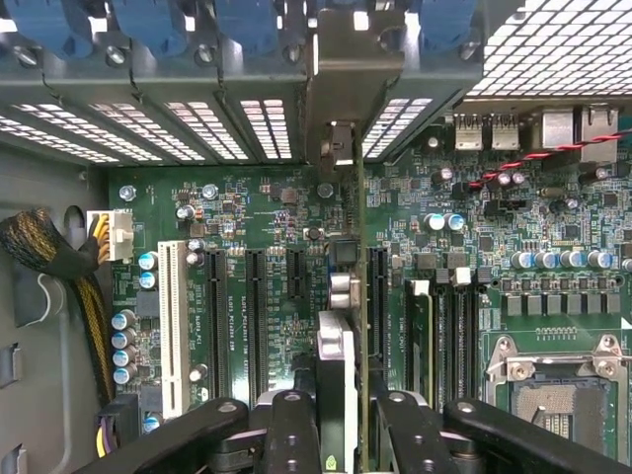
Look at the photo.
Can you tell me whether the perforated slot covers @ (208, 123) or the green motherboard @ (268, 212) is closer to the camera?
Answer:
The perforated slot covers
Where along the depth axis is the surface at (433, 372), counting from the camera? No need to be exact.
Answer:
20 cm
distance camera the surface at (70, 180)
No need to be exact.
Answer:
17 cm
How much depth separates the surface at (17, 183) from the surface at (161, 272)? No need to be exact.
Answer:
4 cm
Tell me the distance from the viewpoint to the surface at (44, 216). No need to be exact.
Answer:
13 cm
Depth-wise, the surface at (589, 197) or the surface at (219, 46): which comes first?
Answer:
The surface at (219, 46)
